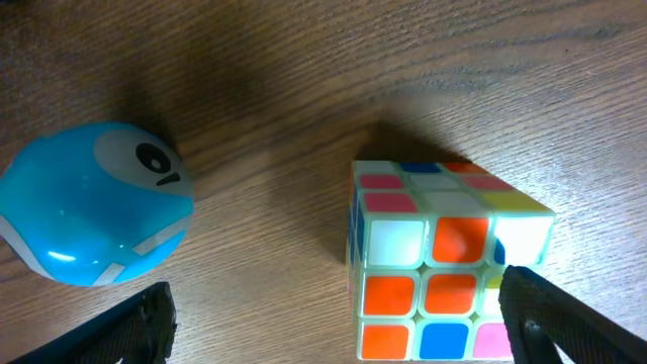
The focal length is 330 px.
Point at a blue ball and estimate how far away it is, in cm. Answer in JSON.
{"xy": [97, 186], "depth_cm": 9.8}
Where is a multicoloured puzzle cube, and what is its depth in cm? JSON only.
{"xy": [446, 225], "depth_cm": 9.5}
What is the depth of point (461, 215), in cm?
9.4
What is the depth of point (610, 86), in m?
0.136
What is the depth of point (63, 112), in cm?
14.3
